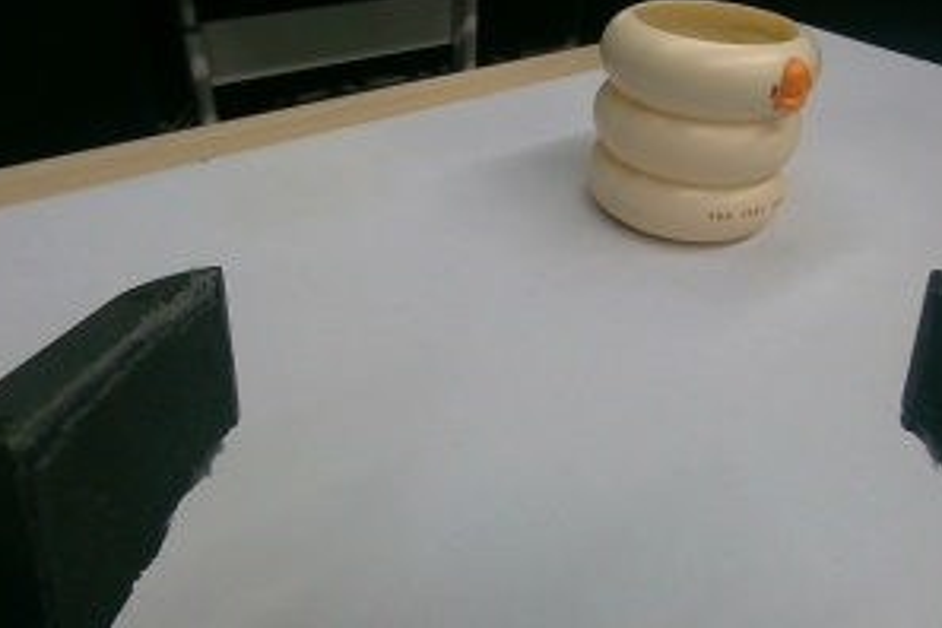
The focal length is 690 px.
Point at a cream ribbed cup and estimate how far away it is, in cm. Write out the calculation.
Position in the image: (712, 65)
Edges: (593, 110), (802, 131)
Size in the image = sqrt((802 - 593)^2 + (131 - 110)^2) = 210 px
Physical size: about 9.8 cm
Distance from the camera = focal length * physical size / size in the image = 690 * 9.8 / 210 = 32.2 cm
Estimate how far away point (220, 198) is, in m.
0.362
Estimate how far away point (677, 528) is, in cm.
21.1
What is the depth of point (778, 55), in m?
0.294
